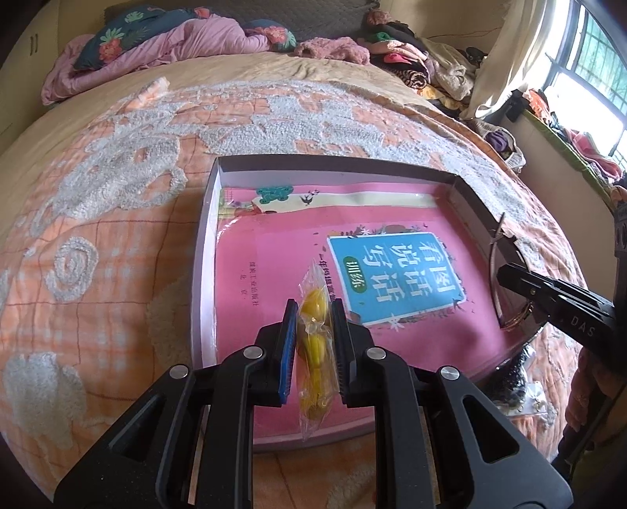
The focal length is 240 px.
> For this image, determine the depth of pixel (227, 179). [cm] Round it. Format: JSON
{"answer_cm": 22}
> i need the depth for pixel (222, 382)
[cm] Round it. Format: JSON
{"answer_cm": 6}
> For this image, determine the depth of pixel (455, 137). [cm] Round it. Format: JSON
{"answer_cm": 49}
